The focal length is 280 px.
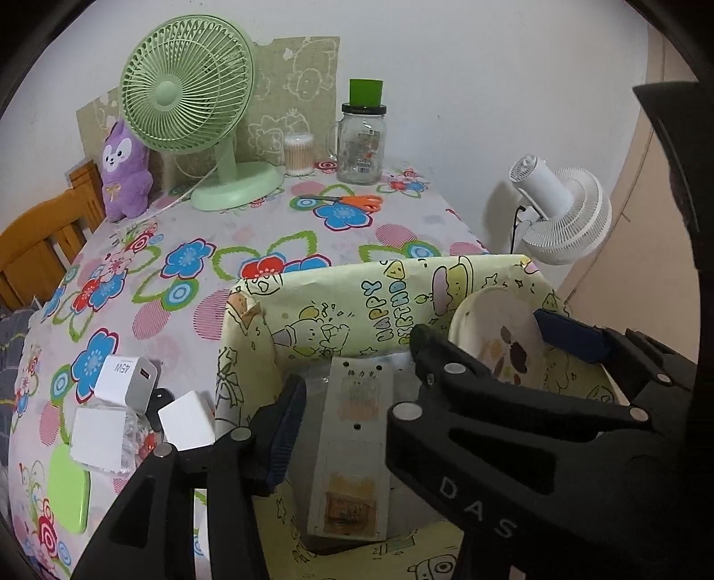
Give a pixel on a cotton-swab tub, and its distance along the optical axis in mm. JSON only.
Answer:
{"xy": [299, 154], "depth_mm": 421}

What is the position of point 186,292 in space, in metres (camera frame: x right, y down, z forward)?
(-0.190, -0.021, 0.256)

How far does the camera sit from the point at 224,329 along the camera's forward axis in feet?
0.371

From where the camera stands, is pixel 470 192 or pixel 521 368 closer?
pixel 521 368

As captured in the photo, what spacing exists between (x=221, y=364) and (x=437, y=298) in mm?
130

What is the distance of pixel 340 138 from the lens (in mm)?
379

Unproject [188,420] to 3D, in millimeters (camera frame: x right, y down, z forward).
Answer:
(-118, 75, 151)

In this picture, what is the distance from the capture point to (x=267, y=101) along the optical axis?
38.8 cm

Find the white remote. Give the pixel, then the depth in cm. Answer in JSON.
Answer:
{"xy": [353, 451], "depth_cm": 14.5}

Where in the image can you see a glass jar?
(360, 143)

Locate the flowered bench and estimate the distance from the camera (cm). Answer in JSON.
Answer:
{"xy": [250, 232], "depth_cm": 32.8}

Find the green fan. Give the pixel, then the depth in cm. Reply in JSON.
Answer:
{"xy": [197, 103], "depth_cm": 21.1}

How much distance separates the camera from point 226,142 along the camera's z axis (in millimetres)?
337

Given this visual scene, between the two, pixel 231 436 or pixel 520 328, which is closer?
pixel 231 436

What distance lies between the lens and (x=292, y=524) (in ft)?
0.348

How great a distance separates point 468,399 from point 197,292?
0.918ft

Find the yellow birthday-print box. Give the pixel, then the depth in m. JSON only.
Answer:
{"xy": [375, 290], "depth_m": 0.153}

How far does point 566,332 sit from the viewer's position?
0.396 ft

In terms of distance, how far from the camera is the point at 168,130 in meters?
0.231

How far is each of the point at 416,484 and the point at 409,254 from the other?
0.279 meters

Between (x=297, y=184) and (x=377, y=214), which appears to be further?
(x=297, y=184)

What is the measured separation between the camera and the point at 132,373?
0.515ft

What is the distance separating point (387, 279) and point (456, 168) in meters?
0.593
